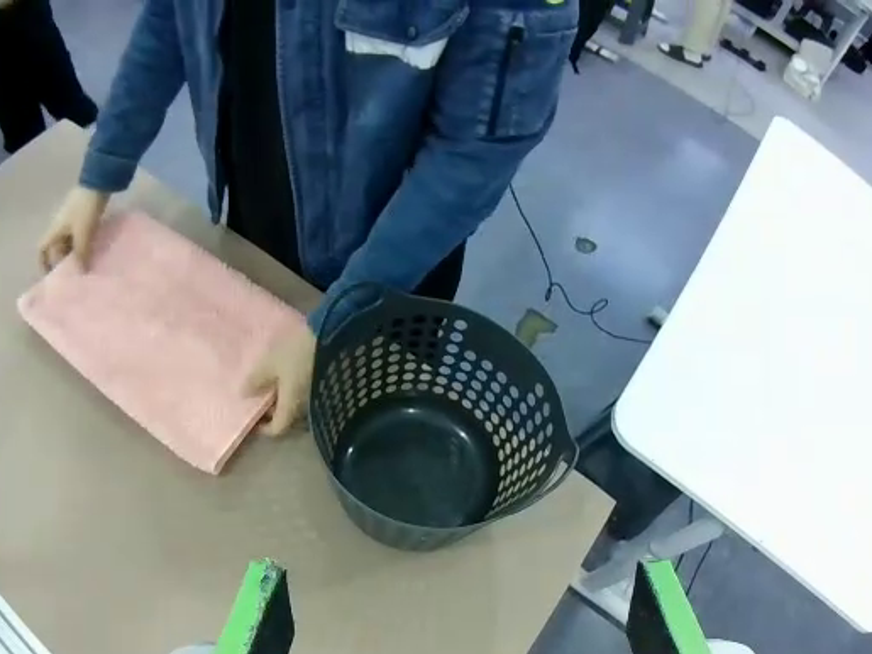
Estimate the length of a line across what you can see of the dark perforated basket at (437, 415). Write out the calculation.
Real size ~ 31.5 cm
Edges: (374, 285), (484, 523)
Size in the image = sqrt((484 - 374)**2 + (523 - 285)**2) = 262 px
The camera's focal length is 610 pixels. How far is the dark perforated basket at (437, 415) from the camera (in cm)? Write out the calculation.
Depth = focal length * real size / size in the image = 610 * 31.5 / 262 = 73.3 cm
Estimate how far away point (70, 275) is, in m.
0.757
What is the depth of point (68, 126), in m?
0.920
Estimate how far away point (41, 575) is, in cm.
62.1
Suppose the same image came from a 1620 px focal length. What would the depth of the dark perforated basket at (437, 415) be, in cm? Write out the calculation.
Depth = focal length * real size / size in the image = 1620 * 31.5 / 262 = 194.8 cm
